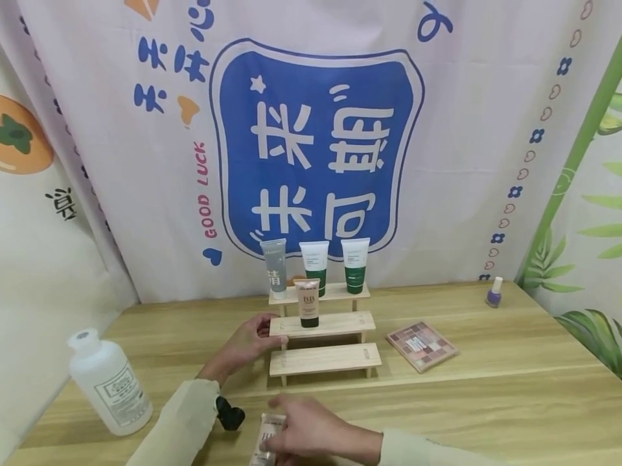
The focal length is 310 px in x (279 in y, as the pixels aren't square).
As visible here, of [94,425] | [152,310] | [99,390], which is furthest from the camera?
[152,310]

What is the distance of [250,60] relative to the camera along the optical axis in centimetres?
54.1

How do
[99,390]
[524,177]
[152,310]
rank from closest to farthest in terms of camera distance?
[99,390]
[524,177]
[152,310]

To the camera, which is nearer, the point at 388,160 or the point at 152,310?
the point at 388,160

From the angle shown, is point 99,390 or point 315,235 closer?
point 99,390

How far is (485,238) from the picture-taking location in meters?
0.758

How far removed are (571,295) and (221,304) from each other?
0.815m

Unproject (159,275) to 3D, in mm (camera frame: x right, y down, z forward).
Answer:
(-367, 116, 773)

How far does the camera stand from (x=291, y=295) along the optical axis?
2.049 ft

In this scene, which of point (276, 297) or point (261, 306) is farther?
point (261, 306)

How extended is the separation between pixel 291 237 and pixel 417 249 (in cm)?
31.5

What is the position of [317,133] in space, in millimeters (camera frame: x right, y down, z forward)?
(12, -199, 561)

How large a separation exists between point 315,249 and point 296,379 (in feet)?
0.887

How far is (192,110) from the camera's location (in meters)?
0.575

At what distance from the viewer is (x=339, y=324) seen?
1.933 ft

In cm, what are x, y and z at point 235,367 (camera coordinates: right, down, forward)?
(-12.5, 24.8, 52.2)

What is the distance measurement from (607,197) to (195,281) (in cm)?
89.8

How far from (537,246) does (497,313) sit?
21.7 centimetres

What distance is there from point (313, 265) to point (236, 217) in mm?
224

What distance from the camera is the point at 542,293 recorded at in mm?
730

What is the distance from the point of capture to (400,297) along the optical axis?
0.772 meters

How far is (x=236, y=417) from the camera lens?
18.56 inches

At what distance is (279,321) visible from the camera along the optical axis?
0.605 m
